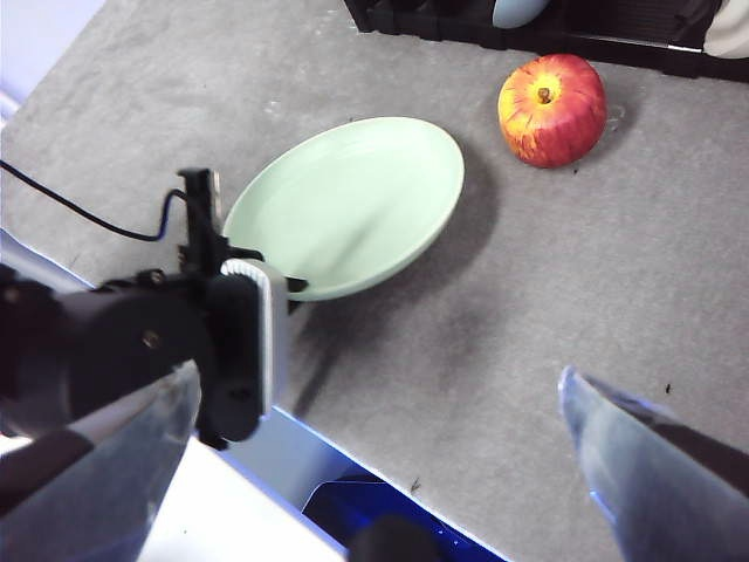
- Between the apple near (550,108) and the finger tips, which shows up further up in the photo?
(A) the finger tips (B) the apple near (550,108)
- B
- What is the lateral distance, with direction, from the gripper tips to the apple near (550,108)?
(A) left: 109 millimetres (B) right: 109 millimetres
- B
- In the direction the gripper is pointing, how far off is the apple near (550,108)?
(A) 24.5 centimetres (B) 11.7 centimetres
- A
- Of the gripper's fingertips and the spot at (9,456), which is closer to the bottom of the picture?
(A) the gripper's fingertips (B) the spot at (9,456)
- B
